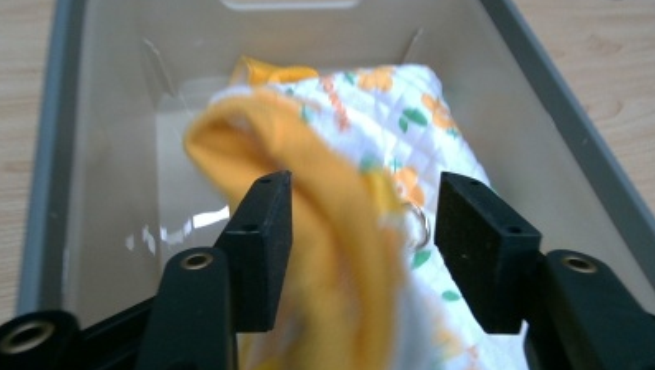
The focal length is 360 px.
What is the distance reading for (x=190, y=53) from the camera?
206mm

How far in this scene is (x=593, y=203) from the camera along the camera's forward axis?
0.461ft

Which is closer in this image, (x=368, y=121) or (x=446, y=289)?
(x=446, y=289)

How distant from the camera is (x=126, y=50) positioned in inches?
6.79

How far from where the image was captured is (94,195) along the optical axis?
12.5 cm

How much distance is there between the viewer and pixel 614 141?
26.6 cm

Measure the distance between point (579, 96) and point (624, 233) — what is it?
0.199 meters

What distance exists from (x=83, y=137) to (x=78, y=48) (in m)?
0.036

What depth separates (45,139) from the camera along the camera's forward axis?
105 millimetres

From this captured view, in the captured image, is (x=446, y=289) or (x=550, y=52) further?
(x=550, y=52)

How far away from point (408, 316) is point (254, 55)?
0.569 ft

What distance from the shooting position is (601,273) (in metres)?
0.063

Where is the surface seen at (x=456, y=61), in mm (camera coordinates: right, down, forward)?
(76, -72, 209)

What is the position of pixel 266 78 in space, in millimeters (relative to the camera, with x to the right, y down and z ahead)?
(-34, -60, 202)

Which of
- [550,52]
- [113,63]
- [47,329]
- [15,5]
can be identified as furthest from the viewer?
[550,52]

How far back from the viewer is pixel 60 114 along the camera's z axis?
4.39 inches

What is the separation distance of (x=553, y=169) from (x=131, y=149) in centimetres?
19.1
